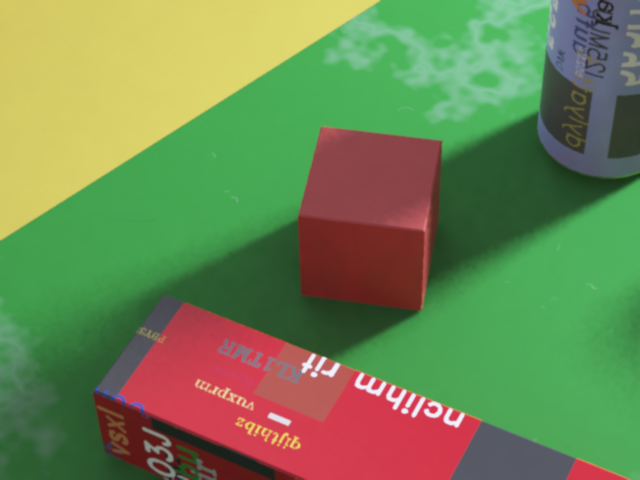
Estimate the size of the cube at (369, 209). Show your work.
Real size ≈ 6.4 cm
Opposite edges: (357, 301), (379, 133)
Size in the image = √((379 - 357)² + (301 - 133)²) = 169 px
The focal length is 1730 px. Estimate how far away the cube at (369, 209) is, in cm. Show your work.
Distance from the camera = focal length × real size / size in the image = 1730 × 6.4 / 169 = 65.5 cm
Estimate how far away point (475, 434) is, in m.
0.571
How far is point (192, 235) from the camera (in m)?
0.681
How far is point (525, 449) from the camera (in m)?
0.567
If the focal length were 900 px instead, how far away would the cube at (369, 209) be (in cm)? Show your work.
Distance from the camera = focal length × real size / size in the image = 900 × 6.4 / 169 = 34.1 cm
